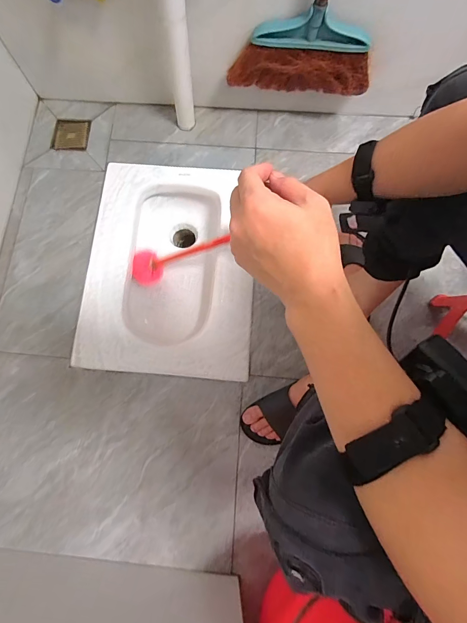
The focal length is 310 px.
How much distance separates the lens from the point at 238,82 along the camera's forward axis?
2.289 ft

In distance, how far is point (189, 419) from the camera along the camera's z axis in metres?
0.664

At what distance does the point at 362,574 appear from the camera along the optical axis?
23.4cm

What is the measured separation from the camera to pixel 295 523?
25.6cm

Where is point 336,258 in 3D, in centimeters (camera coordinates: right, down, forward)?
(7.8, -4.2, 24.2)

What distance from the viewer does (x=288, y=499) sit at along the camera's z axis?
0.262 metres

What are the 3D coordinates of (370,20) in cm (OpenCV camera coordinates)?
(28.6, -62.0, 63.6)

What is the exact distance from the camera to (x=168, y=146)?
0.798 metres

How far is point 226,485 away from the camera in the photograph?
0.635 meters

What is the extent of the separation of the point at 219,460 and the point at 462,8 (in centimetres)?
102.2

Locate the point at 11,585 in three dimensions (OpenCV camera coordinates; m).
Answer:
(-0.339, 0.413, 0.471)

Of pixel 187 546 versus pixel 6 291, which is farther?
pixel 6 291

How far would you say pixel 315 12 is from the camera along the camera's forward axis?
1.864 feet

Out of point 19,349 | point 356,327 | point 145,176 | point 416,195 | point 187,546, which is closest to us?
point 356,327

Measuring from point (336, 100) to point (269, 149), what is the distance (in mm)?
218

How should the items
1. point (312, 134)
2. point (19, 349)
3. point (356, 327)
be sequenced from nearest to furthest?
point (356, 327), point (19, 349), point (312, 134)

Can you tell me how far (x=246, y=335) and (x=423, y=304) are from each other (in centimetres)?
42.8

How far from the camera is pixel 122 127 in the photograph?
78.9 centimetres

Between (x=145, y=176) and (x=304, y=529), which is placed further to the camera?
(x=145, y=176)

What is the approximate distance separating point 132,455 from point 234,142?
0.804 m

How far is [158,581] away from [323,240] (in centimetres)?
65.1

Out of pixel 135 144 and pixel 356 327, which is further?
pixel 135 144

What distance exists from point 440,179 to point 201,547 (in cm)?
72.3
